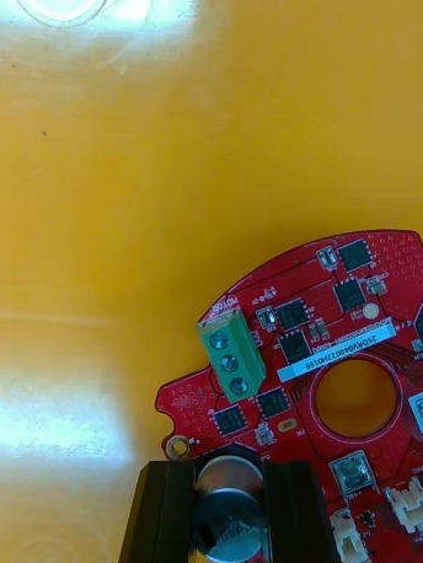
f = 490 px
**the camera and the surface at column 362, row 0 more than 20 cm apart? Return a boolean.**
False

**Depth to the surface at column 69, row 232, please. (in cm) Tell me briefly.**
Around 11.7 cm.

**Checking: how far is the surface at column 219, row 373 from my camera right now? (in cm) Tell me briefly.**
Around 11.5 cm.

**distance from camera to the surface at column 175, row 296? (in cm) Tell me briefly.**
I'd estimate 12.3 cm.

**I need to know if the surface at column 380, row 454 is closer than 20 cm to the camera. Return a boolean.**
True

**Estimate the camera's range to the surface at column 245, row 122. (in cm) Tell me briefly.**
It's roughly 10.9 cm from the lens.

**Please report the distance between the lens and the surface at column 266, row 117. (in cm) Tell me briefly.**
Close to 10.9 cm.

